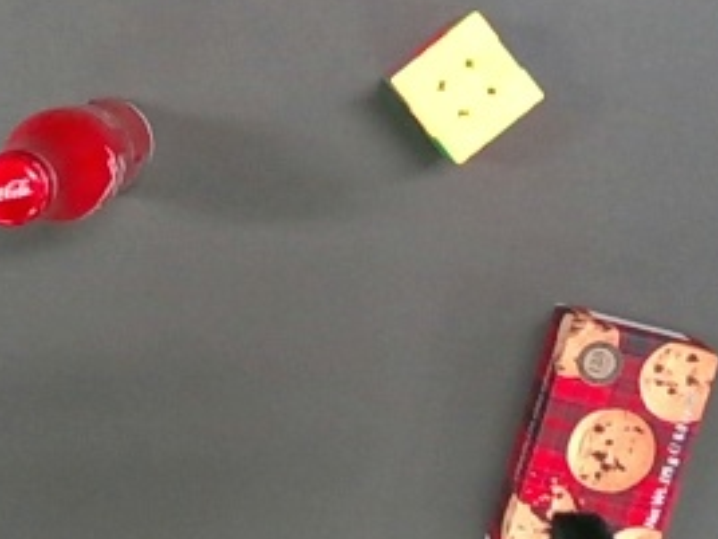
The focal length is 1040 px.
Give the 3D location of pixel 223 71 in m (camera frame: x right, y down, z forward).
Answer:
(-0.075, -0.110, 0.563)

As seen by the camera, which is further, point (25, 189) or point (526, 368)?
point (526, 368)

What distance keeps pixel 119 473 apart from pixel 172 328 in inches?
3.66

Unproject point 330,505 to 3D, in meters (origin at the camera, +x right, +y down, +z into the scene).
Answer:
(-0.017, 0.137, 0.620)

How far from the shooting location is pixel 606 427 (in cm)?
57.5

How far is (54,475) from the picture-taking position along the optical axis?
60.6 cm

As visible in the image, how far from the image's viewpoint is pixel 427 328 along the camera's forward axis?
1.971 ft

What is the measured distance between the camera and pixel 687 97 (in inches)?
22.90

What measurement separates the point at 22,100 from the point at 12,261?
0.092 m

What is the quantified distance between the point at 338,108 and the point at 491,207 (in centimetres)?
10.3

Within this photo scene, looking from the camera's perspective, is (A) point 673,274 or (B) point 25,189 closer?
(B) point 25,189

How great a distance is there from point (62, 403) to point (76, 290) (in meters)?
0.067

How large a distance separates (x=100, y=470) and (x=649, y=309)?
1.086 ft

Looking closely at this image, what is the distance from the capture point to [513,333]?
60.4cm

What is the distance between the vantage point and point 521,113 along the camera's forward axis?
523mm

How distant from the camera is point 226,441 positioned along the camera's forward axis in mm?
608

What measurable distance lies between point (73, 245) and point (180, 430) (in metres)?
0.124

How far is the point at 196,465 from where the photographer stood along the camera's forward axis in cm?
61.0

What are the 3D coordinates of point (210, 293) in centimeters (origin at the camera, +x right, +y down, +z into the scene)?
(-8.5, 1.3, 58.9)

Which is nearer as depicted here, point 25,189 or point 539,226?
point 25,189

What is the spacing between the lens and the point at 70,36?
55.4 cm
